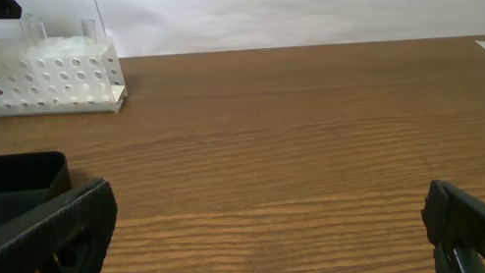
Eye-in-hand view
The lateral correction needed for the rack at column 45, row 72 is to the left.
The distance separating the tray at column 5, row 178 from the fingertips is 0.35 meters.
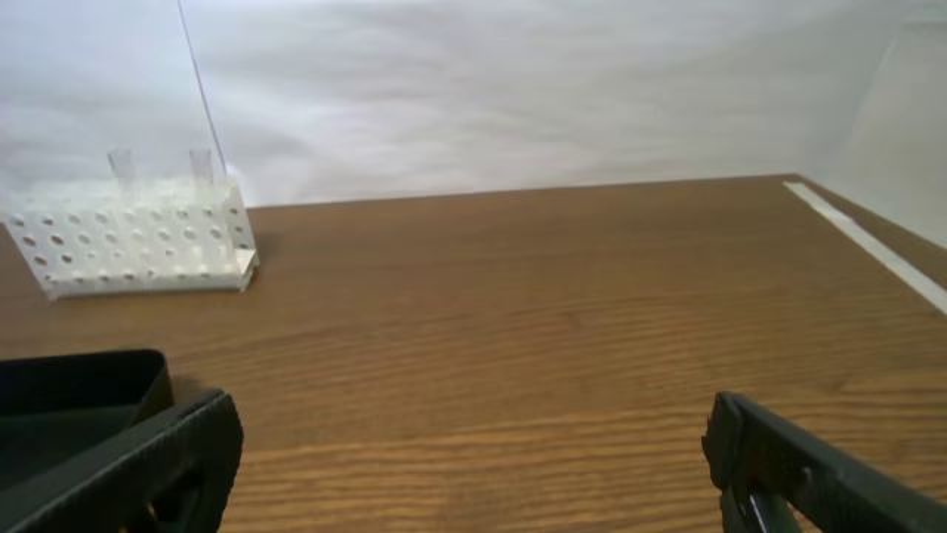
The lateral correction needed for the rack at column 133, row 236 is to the left.
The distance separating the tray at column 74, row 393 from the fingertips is 0.35 meters.
